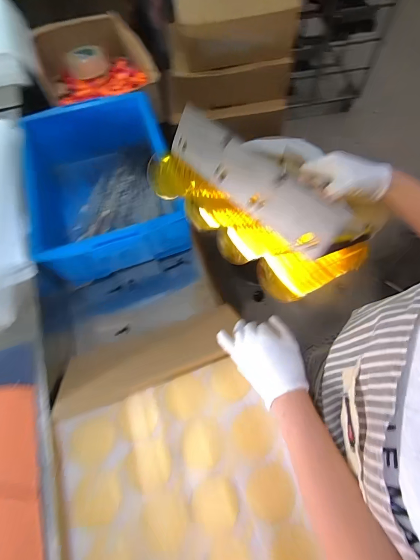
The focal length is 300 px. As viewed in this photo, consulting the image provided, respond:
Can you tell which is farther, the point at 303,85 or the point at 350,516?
the point at 303,85

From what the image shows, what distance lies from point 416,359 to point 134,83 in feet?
3.204

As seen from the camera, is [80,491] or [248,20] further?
[248,20]

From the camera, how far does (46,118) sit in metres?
0.698

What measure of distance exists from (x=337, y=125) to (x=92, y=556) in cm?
233.3

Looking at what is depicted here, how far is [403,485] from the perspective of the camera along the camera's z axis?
0.202 metres

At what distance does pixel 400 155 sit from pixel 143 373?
2.176 metres

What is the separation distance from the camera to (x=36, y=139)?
2.406 feet

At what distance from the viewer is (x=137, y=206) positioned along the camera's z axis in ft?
2.451

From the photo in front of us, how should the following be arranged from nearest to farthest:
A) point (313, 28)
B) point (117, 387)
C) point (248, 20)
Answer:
point (117, 387) < point (248, 20) < point (313, 28)

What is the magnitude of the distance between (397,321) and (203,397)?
32.2 cm

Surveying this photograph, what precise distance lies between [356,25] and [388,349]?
6.460ft

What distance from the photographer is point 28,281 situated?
0.530 m

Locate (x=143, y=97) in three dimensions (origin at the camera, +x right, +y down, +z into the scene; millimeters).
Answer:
(-168, -464, 737)

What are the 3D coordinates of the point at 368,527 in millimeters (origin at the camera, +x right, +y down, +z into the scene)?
(157, 242, 297)

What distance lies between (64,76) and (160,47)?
1.647ft

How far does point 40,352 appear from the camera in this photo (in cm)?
49.4

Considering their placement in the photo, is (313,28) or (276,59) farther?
(313,28)

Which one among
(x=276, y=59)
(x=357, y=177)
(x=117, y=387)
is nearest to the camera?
(x=357, y=177)

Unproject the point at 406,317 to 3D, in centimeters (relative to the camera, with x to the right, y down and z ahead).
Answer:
(16.2, 3.0, 24.0)

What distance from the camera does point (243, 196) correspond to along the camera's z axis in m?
0.345

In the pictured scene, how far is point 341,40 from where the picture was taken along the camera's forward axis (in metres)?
1.567

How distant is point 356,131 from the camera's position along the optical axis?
195.3cm
